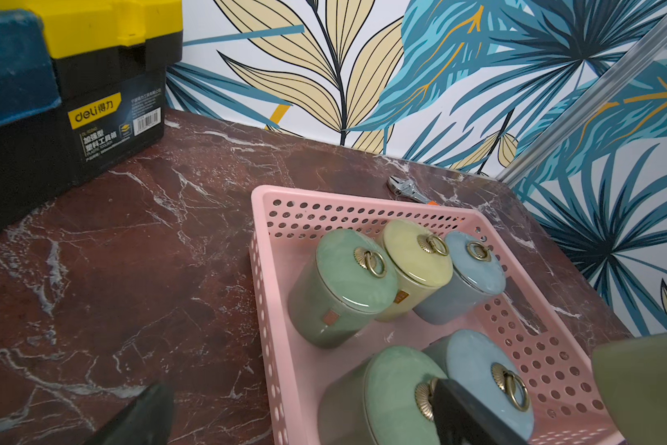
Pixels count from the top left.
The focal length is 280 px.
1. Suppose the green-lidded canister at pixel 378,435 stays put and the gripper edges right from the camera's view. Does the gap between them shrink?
Yes.
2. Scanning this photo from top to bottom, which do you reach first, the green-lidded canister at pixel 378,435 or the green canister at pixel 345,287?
The green canister.
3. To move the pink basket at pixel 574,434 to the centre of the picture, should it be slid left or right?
Left.
